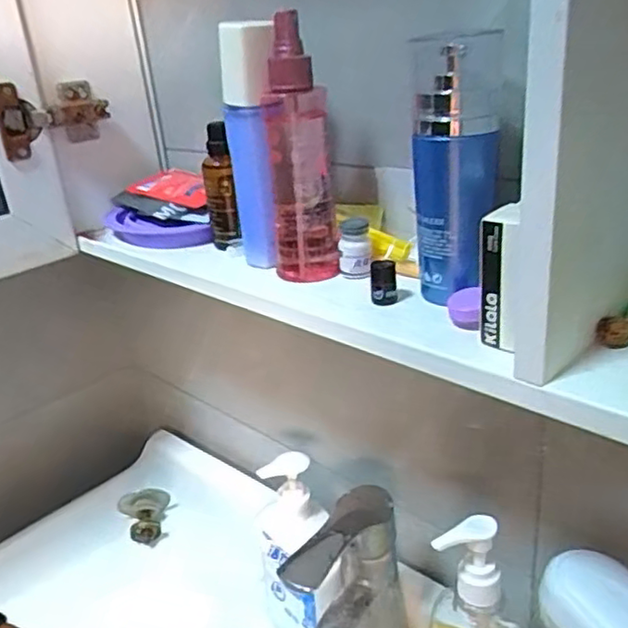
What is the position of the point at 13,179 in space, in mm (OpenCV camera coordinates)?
(-252, -113, 542)

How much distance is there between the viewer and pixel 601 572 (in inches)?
15.76

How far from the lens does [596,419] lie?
10.77 inches

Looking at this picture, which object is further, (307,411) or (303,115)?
(307,411)

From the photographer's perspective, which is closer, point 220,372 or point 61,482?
point 220,372

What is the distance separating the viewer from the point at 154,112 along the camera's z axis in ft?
2.050

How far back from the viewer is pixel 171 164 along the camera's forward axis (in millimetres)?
639

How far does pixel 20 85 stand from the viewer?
524mm

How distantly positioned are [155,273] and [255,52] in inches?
7.50

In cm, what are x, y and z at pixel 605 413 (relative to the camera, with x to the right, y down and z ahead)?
(12.2, 4.2, 27.0)

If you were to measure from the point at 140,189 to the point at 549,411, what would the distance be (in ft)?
1.418

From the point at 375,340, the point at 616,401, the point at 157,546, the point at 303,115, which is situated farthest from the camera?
the point at 157,546

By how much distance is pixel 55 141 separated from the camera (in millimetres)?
555

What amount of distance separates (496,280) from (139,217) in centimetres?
36.2

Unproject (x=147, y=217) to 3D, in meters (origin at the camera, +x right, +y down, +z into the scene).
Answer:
(-0.143, -0.083, 0.557)

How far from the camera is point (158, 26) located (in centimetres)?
58.3

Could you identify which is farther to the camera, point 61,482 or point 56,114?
point 61,482

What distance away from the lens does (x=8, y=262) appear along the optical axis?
550mm

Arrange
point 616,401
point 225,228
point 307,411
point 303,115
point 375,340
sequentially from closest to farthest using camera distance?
point 616,401 → point 375,340 → point 303,115 → point 225,228 → point 307,411

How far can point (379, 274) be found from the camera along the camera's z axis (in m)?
0.385

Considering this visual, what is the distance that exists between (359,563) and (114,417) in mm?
478

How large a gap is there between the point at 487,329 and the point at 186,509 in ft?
1.802

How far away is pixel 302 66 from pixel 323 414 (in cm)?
35.9
